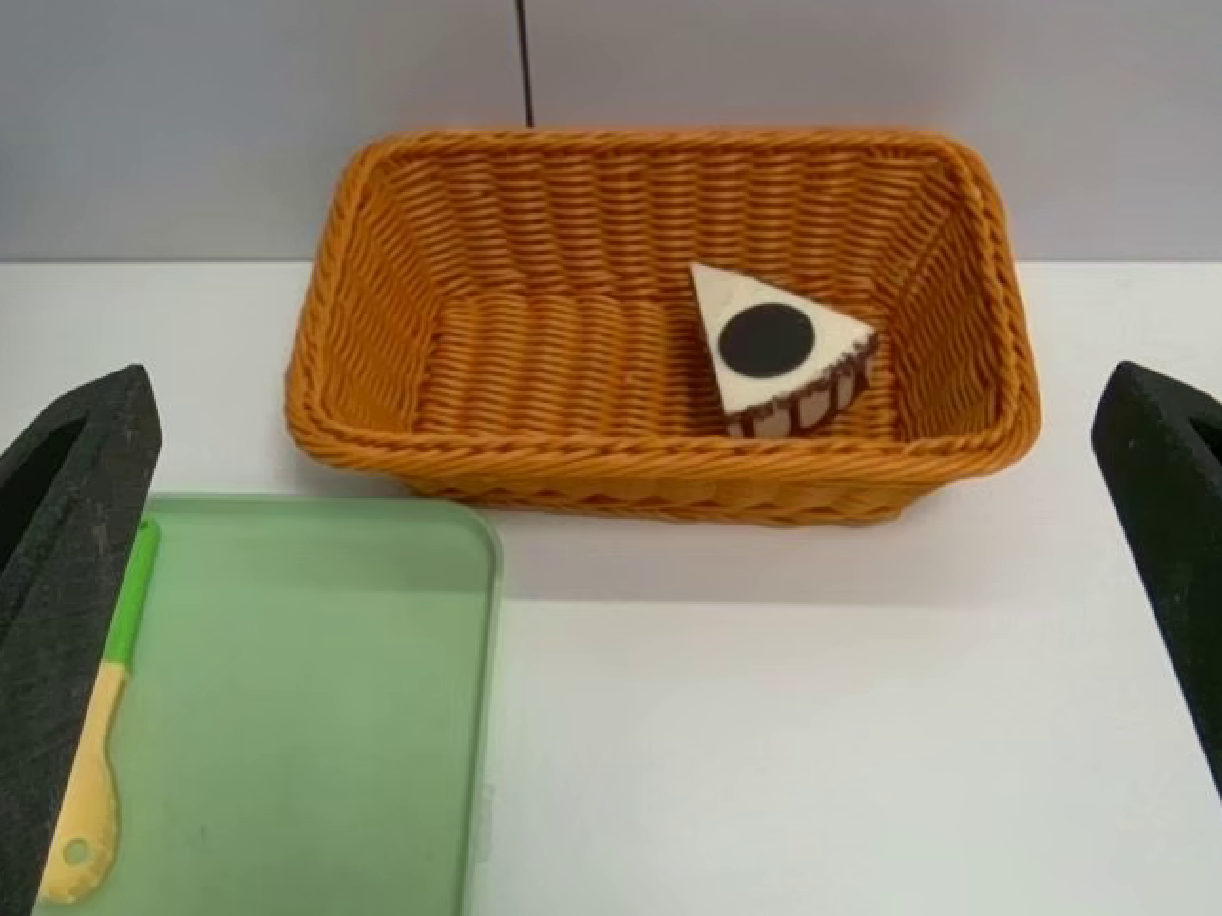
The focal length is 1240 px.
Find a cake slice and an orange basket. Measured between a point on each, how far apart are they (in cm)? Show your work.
Cake slice: at (787, 348), depth ≈ 52.3 cm
Orange basket: at (500, 381), depth ≈ 60.1 cm
Offset across the image ≈ 12.3 cm
Depth offset = 60.1 − 52.3 = 7.8 cm
Distance = √(offset across the image² + depth offset²) = √(12.3² + 7.8²) = 14.6 cm
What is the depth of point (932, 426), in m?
0.533
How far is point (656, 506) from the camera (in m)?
0.541
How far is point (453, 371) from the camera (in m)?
0.607
